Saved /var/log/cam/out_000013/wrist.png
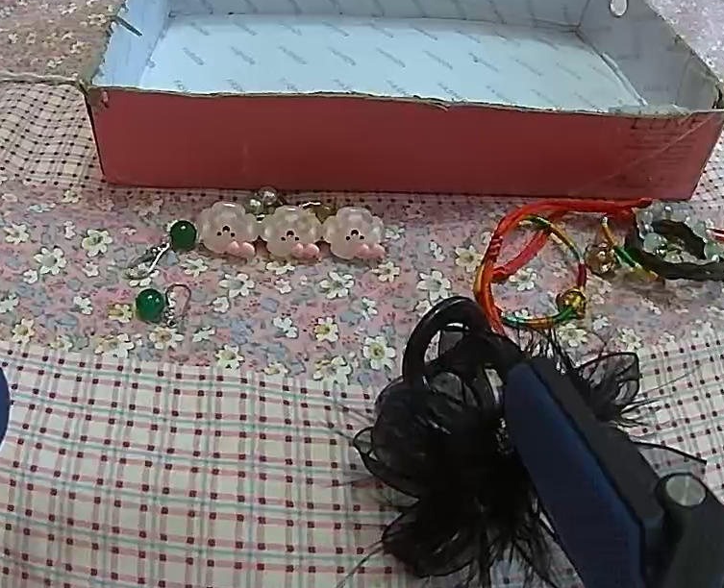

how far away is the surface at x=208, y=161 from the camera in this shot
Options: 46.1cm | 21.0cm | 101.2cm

21.0cm

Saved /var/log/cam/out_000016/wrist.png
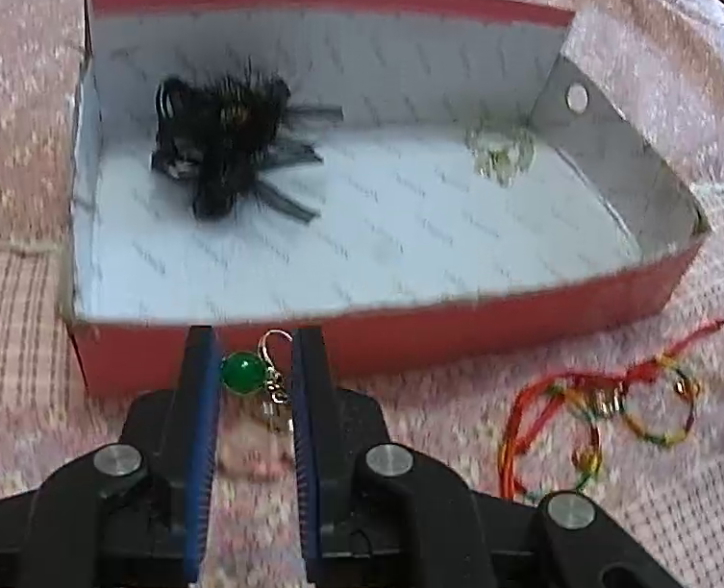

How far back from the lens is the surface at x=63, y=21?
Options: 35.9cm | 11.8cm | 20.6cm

35.9cm

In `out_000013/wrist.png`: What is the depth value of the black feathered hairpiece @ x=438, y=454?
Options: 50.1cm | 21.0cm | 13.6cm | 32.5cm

13.6cm

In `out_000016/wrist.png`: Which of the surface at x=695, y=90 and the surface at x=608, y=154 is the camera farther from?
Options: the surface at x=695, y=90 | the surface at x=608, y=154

the surface at x=695, y=90

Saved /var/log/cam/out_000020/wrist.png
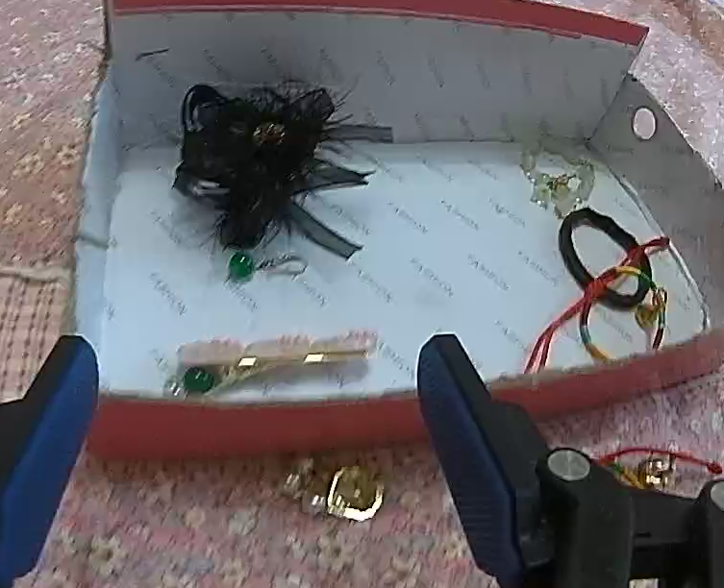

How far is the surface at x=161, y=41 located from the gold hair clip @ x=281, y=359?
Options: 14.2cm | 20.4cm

14.2cm

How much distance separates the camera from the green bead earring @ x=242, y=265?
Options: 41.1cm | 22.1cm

22.1cm

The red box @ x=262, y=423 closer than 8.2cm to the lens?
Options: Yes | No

No

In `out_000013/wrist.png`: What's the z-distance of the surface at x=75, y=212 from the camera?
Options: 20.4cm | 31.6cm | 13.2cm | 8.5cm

20.4cm

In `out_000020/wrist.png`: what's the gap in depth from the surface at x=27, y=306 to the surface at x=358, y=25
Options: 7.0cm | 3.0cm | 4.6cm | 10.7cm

4.6cm

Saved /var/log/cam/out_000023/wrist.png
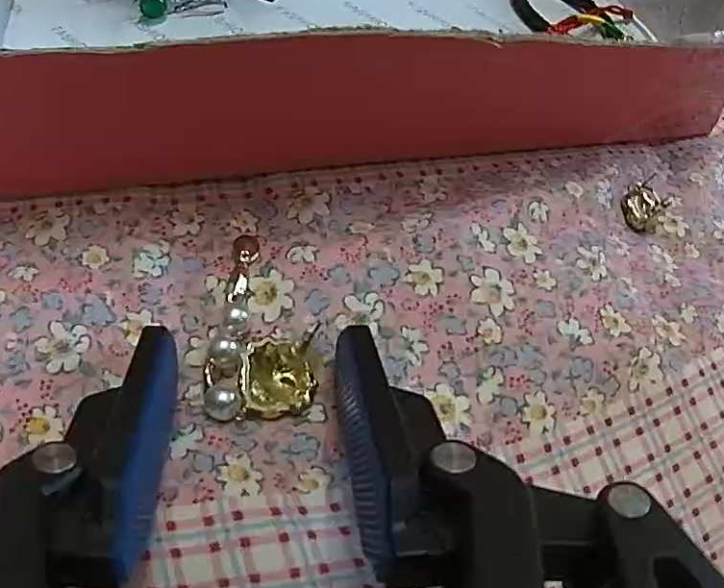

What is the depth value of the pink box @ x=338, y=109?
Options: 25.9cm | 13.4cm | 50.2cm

13.4cm

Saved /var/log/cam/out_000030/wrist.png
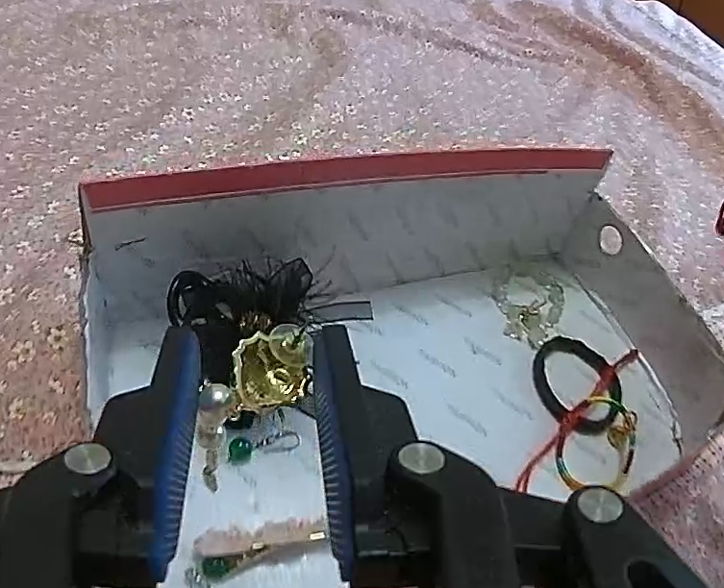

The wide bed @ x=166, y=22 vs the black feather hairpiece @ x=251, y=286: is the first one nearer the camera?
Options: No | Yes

No

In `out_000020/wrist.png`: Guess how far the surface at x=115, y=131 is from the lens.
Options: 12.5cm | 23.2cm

23.2cm

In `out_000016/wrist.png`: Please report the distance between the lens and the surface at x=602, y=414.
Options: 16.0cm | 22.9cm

22.9cm

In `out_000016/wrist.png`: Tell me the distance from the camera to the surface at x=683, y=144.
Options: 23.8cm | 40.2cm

40.2cm

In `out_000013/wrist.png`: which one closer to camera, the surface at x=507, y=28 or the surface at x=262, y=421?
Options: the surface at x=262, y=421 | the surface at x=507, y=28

the surface at x=262, y=421

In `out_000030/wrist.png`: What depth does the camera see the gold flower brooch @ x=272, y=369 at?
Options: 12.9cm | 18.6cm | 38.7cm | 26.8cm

12.9cm

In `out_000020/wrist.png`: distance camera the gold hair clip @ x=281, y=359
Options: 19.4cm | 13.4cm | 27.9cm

19.4cm

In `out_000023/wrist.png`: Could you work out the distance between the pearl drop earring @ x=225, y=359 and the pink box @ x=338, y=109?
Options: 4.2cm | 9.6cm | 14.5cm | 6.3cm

6.3cm

